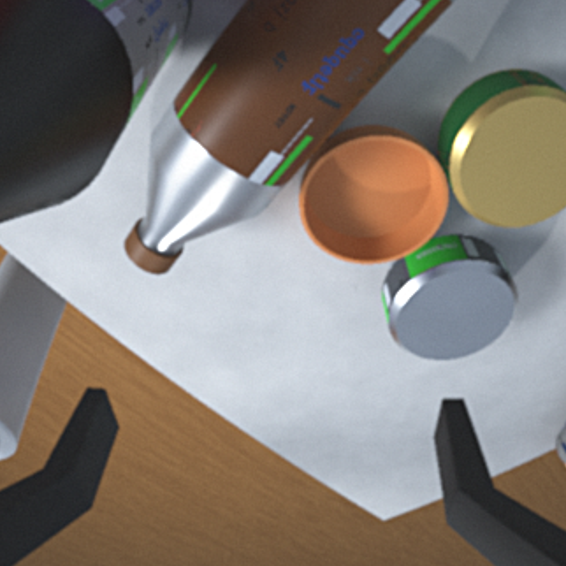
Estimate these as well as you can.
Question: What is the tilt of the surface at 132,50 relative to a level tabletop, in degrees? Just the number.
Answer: 90

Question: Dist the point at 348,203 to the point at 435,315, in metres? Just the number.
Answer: 0.087

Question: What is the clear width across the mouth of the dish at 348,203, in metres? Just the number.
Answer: 0.076

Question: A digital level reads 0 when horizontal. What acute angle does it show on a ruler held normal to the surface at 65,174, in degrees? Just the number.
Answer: 25

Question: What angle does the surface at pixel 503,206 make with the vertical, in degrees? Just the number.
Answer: 90

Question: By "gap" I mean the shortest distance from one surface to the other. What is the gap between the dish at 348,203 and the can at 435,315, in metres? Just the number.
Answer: 0.013

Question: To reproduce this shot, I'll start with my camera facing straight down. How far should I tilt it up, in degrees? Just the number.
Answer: 40

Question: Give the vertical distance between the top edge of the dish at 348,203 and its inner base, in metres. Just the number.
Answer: 0.020

